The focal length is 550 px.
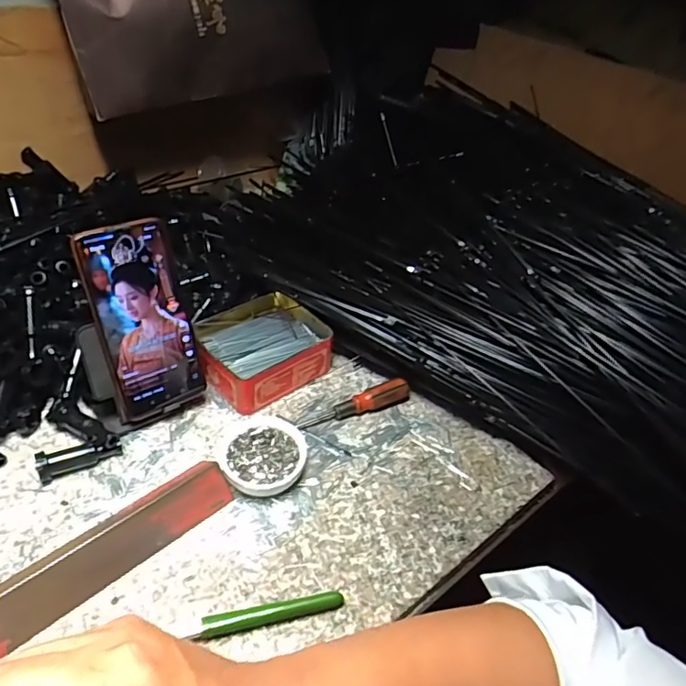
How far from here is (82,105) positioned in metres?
0.64

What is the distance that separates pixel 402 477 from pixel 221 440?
0.557 ft

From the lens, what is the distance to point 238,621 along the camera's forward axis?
0.38m

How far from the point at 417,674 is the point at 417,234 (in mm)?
437

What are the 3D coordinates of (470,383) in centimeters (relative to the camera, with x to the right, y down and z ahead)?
(12.3, 3.9, 53.0)

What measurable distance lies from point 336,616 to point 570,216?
0.42 metres

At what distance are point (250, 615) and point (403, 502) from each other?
160 millimetres

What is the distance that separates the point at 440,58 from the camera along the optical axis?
843 millimetres

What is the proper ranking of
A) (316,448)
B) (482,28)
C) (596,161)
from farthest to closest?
(482,28) > (596,161) > (316,448)

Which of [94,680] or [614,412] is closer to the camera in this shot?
[94,680]

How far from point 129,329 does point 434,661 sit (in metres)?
0.35

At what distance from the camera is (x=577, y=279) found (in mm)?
518

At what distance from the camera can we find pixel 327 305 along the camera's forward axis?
576 millimetres

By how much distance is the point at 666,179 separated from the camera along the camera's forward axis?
28.80 inches

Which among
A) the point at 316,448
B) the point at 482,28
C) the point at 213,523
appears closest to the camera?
the point at 213,523

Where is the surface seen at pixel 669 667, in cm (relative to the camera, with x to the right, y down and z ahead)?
(17.0, 16.9, 28.5)

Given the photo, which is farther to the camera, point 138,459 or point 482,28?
point 482,28

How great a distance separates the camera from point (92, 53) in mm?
540

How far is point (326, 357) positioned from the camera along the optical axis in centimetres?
57.7

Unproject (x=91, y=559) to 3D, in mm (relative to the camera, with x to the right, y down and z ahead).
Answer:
(-181, 156, 393)

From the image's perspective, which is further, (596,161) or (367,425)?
(596,161)

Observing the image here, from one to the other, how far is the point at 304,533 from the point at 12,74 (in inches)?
21.90

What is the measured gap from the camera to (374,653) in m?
0.25
